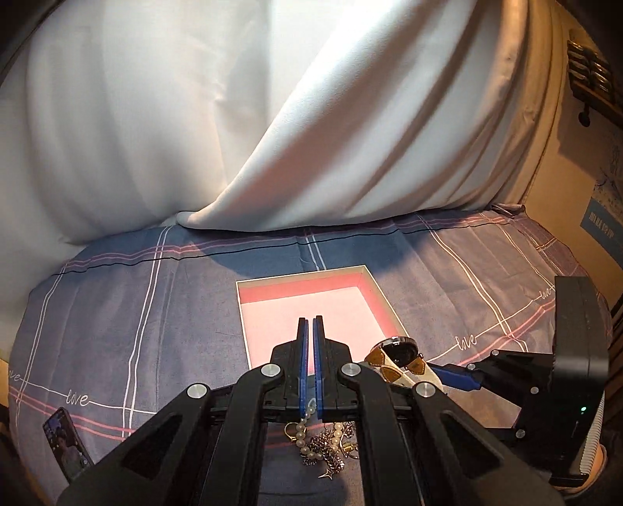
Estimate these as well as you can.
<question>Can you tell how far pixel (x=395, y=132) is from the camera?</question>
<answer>271 mm.</answer>
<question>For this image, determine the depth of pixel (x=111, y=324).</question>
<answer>279 mm.</answer>
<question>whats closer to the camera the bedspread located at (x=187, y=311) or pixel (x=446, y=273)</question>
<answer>The bedspread located at (x=187, y=311).</answer>
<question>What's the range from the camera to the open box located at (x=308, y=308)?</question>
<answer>359 mm.</answer>
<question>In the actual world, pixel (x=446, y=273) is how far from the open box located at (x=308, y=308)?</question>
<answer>292 mm.</answer>
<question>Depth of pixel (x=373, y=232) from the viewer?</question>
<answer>502 mm.</answer>
